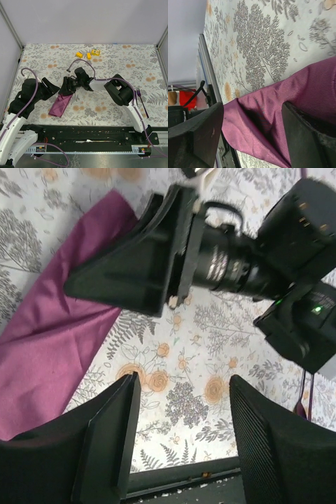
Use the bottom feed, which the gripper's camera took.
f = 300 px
Query: Please say if the napkin at 40,336 is on the left or right of the tool. Return JSON.
Result: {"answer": "left"}
Query: What forward advance puts the fingertips level with the napkin at 40,336? (in inches) Return JSON.
Result: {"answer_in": 3.7}
